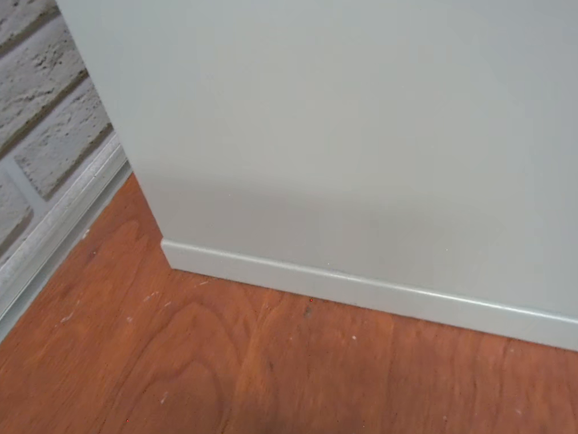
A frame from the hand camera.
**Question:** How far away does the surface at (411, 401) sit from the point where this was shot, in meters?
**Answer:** 0.157 m.

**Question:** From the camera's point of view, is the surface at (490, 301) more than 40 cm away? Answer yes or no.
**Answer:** No.

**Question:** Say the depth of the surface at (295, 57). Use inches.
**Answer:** 4.6 in.

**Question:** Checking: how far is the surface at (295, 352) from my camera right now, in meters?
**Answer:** 0.176 m.

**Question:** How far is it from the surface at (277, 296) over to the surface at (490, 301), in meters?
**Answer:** 0.100 m.

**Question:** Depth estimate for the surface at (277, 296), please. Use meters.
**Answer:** 0.198 m.

